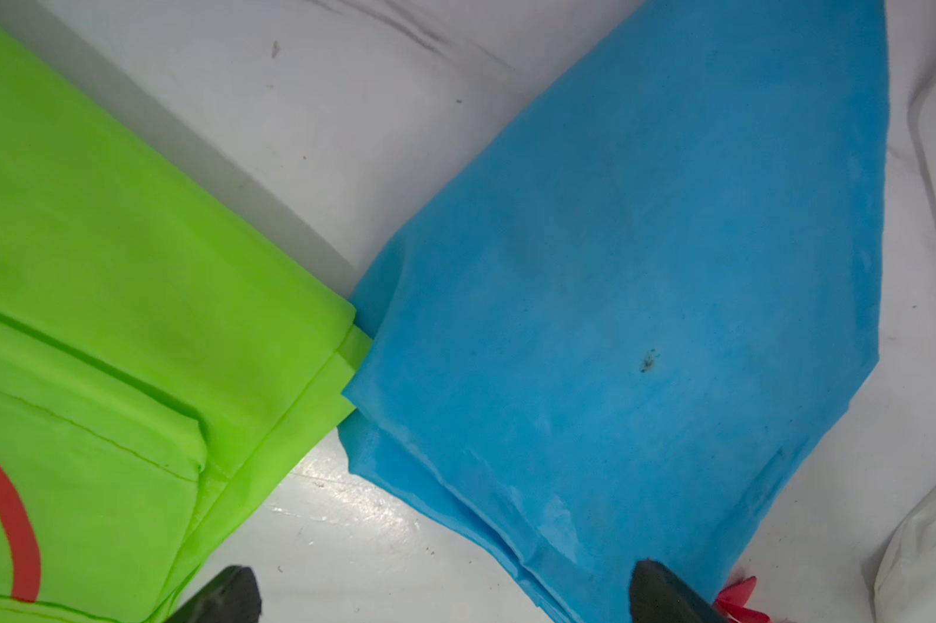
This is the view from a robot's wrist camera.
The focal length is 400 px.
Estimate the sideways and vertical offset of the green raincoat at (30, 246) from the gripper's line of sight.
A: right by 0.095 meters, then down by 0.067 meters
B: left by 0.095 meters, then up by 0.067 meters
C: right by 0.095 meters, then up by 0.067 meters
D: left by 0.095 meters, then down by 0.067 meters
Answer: B
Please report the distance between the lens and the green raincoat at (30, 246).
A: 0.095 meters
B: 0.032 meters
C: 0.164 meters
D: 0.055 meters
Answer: A
